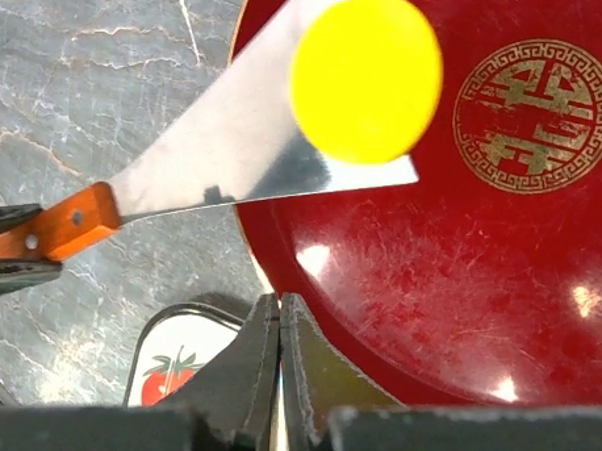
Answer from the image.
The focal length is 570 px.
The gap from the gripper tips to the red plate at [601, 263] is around eighteen centimetres.
